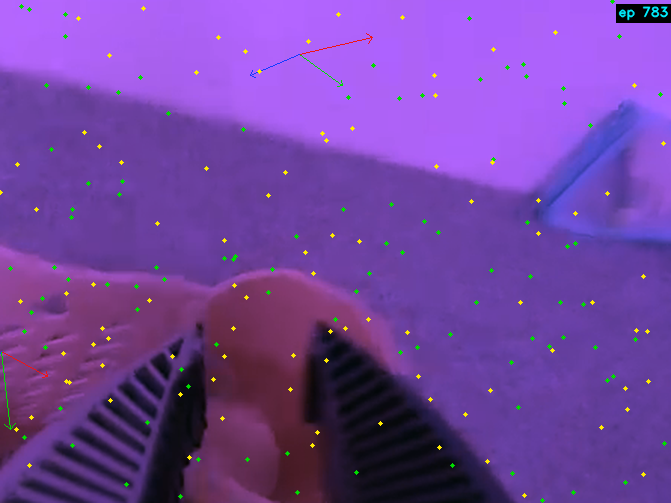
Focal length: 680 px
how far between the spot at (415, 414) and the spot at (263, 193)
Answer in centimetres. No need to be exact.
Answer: 41 cm
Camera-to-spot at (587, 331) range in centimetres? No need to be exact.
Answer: It's roughly 59 cm from the lens.
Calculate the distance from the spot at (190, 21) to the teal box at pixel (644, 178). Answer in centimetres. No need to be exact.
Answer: About 45 cm.
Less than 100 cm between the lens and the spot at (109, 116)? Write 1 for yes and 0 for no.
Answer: 1
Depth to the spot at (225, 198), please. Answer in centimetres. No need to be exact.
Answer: About 48 cm from the camera.
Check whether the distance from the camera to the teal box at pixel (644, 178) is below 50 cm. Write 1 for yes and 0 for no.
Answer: 0
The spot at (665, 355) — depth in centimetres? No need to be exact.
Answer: The camera is 62 cm from the spot at (665, 355).
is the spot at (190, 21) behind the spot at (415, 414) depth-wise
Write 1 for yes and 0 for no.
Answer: 1
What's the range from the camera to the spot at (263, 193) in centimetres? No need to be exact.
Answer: That's 50 cm.
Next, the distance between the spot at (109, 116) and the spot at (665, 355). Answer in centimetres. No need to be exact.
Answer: ~50 cm
